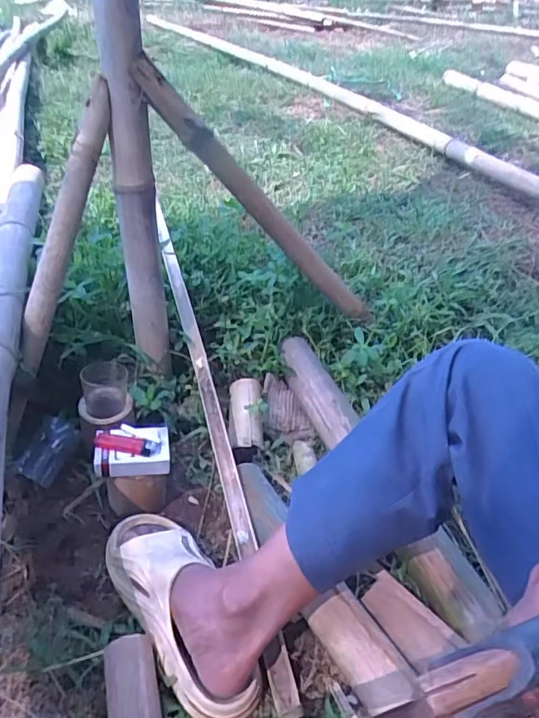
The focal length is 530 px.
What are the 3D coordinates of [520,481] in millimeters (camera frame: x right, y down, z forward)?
(222, 109, 472)

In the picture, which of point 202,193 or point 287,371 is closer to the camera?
point 287,371

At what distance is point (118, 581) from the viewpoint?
25.33 inches

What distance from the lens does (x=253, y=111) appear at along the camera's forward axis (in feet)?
6.762

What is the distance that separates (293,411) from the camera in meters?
0.945

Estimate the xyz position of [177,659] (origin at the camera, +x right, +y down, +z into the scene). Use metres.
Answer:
(-0.098, 0.321, 0.567)

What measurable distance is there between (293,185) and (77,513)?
112.9cm

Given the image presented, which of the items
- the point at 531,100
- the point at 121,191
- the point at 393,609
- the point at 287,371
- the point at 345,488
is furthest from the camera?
the point at 531,100

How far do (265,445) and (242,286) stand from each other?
35.8 centimetres

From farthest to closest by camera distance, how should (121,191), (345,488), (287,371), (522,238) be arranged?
(522,238) > (287,371) > (121,191) > (345,488)

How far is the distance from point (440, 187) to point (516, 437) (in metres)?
1.288

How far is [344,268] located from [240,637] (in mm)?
835

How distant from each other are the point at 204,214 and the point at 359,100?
1.151m

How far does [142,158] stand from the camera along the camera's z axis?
29.22 inches

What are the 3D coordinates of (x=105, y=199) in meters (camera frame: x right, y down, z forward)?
(-0.391, -0.380, 1.266)

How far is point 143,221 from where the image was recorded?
2.579ft

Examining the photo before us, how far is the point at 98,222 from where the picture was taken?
49.60 inches

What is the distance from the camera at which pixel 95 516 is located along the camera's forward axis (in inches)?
29.89

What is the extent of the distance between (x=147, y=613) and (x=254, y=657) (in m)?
0.139

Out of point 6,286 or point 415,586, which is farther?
point 6,286

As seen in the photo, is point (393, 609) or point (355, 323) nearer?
point (393, 609)

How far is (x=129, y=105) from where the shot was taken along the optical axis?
696mm

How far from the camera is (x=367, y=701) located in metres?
0.559
